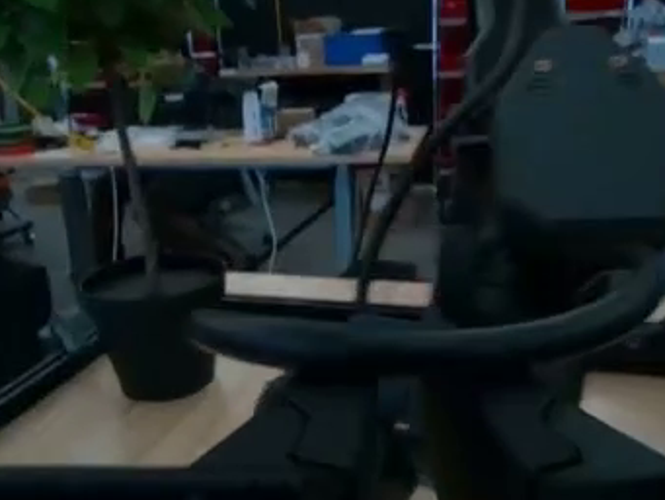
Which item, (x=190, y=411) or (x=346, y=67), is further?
(x=346, y=67)

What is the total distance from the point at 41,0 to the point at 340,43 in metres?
4.023

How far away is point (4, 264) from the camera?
83.69 inches

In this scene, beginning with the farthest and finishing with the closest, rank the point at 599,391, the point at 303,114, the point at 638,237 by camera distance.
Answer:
the point at 303,114 → the point at 599,391 → the point at 638,237

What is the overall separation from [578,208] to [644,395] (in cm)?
38.6

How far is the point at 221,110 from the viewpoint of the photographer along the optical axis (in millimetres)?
2742

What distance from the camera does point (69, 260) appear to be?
2911mm

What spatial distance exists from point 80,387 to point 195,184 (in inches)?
105.46

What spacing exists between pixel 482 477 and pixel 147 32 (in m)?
0.407

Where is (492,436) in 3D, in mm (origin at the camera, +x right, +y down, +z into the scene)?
(18, 21, 70)

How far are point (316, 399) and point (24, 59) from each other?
409mm

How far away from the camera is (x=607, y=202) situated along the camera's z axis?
0.178m

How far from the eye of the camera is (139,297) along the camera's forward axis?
493 millimetres

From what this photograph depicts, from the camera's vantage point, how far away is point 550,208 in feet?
0.592

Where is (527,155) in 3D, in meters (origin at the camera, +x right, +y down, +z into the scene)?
(0.059, -0.029, 0.189)

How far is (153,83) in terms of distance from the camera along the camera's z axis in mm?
493

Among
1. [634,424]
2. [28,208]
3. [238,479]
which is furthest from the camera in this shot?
[28,208]

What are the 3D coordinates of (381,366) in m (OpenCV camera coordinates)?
(0.007, 0.016, 0.086)

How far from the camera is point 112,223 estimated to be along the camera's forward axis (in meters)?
2.997

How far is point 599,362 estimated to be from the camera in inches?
21.03

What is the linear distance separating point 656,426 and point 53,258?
2.986 metres

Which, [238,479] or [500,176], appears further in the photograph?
[500,176]

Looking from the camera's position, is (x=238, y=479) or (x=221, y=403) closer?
(x=238, y=479)
